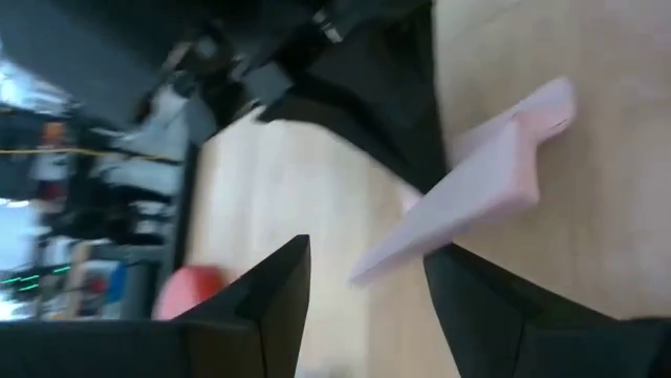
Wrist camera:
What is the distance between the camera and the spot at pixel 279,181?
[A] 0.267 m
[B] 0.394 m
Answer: [A]
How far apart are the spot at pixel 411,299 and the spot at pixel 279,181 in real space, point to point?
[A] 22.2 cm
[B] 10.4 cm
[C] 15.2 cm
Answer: [C]
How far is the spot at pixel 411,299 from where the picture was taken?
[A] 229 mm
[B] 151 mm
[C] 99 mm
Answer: [B]
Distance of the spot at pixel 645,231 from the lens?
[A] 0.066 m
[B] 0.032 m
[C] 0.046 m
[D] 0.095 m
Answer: [D]
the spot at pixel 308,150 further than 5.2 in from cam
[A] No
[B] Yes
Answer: [B]
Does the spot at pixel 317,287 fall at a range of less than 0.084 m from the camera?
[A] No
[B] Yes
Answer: [A]
